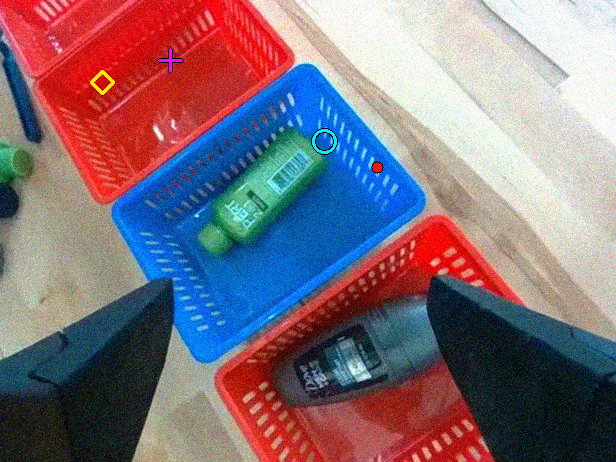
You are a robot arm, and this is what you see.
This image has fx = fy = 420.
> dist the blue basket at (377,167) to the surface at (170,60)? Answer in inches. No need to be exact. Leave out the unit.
8
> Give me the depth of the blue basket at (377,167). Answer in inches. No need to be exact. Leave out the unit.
10
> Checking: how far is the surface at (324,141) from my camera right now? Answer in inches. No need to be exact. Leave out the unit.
12
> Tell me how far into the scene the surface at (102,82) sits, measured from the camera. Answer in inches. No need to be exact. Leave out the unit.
12
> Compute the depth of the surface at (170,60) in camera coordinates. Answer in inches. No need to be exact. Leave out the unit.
13
